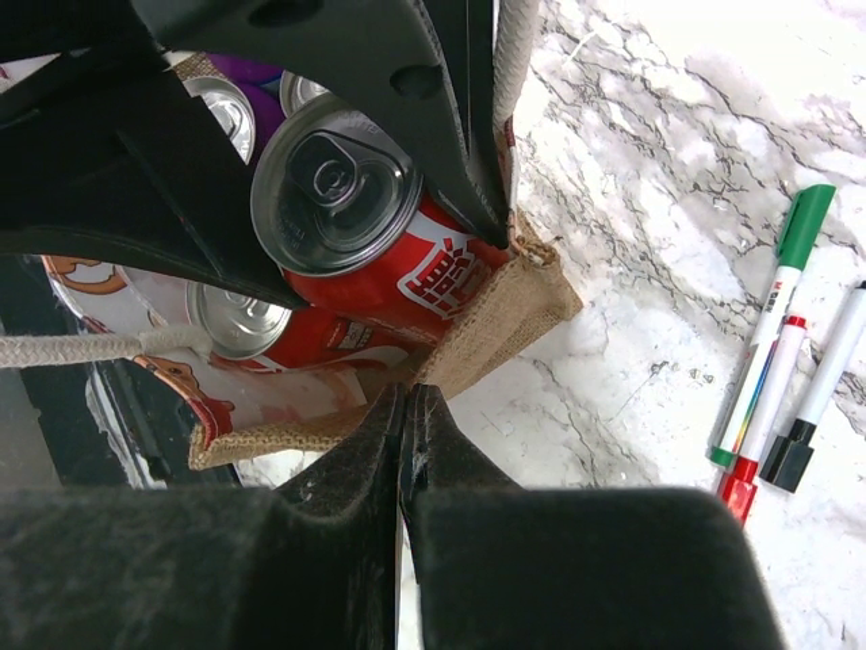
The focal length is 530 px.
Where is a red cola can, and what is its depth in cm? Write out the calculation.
Location: (347, 220)
Edge pixels: (269, 141), (452, 322)
Size in pixels = sqrt((452 - 269)^2 + (322 - 141)^2) = 257 px
Real size ≈ 7.4 cm
Depth = focal length * real size / size in pixels = 530 * 7.4 / 257 = 15.3 cm
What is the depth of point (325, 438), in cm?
16.8
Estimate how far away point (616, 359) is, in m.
0.276
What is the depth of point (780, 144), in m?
0.262
